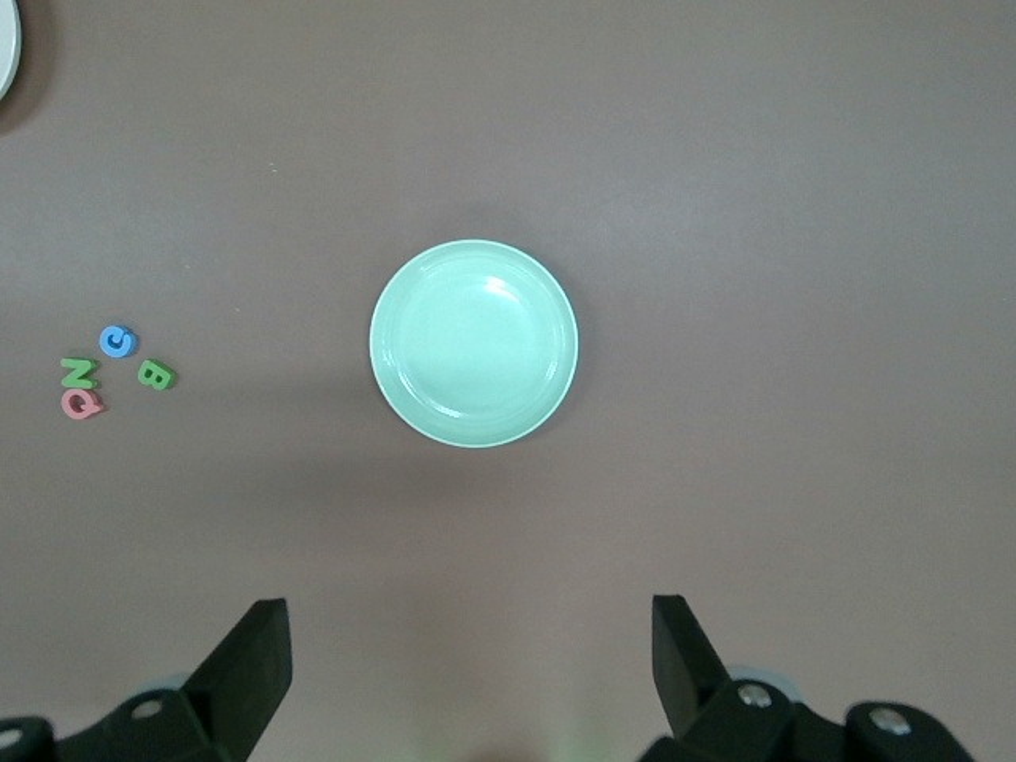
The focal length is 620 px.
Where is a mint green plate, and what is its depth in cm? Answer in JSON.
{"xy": [473, 332], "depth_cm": 60.4}
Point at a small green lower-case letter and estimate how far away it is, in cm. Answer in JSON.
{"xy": [153, 373], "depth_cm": 61.6}
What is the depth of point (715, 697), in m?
0.107
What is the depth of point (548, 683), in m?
0.663
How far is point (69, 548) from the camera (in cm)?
65.5
